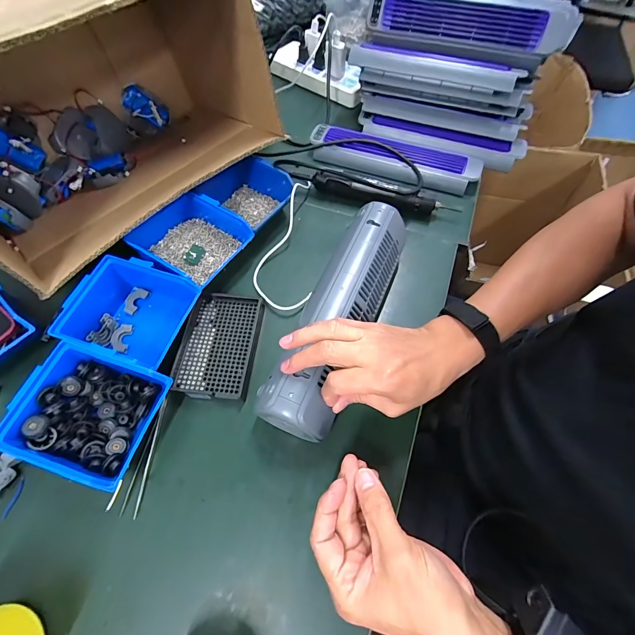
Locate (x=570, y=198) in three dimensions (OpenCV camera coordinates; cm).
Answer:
(85.4, -40.3, 112.0)

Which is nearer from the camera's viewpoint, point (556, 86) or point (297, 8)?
point (297, 8)

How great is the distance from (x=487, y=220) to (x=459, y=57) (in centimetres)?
76.6

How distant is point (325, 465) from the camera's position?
366mm

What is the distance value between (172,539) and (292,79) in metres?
0.873

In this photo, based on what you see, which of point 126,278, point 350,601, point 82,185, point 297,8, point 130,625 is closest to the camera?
point 350,601

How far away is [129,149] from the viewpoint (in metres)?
0.576

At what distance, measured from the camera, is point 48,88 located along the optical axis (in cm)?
52.6

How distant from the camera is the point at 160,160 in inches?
21.87

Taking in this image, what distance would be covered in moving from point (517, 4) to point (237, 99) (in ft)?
1.542

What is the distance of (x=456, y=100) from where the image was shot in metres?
0.592

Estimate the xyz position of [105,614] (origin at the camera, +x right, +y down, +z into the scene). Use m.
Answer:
(-0.201, 0.282, 0.315)

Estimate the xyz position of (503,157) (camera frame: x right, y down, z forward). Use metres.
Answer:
(0.332, -0.284, 0.591)

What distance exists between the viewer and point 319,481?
1.182 ft

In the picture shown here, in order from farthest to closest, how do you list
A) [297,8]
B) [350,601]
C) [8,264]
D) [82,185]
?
[297,8] → [82,185] → [8,264] → [350,601]

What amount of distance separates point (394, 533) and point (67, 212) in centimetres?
61.4

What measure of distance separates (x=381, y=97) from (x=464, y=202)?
25.7cm

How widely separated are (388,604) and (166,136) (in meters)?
0.715

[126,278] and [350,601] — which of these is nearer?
[350,601]

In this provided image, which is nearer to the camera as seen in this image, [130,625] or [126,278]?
[130,625]

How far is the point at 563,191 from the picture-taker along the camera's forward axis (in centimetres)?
109.5

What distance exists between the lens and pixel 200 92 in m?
0.632

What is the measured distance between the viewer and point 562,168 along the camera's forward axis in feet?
3.351
